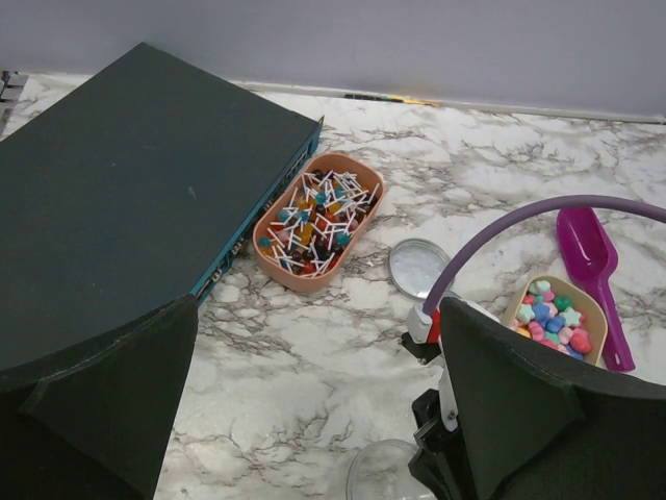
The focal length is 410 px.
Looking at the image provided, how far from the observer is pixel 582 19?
0.608 metres

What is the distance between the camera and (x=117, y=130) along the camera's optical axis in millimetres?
494

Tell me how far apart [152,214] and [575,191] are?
612mm

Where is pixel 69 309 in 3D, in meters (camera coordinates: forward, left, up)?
(0.377, 0.250, -0.051)

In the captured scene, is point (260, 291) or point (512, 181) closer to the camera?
point (260, 291)

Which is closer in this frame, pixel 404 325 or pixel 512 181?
pixel 404 325

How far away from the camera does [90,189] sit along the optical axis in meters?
0.446

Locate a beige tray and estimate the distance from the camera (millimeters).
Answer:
(552, 318), 485 millimeters

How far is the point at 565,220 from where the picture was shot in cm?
55.8

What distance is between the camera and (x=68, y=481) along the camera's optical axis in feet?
0.256

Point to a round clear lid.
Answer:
(418, 267)

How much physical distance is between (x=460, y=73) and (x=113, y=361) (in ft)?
2.337

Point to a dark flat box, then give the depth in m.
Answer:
[116, 208], 0.438 m

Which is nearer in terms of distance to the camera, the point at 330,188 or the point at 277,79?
the point at 330,188

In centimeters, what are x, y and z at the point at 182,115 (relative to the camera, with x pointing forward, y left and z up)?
(52.2, 19.8, 18.0)

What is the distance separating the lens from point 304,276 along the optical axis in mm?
463

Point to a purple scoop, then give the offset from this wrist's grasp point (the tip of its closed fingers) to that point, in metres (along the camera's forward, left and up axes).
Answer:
[592, 261], offset (0.369, -0.336, 0.010)

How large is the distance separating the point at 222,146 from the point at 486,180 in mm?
385

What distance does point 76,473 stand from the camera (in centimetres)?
8.0

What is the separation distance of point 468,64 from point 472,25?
0.213 ft

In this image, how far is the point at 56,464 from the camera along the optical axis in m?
0.075
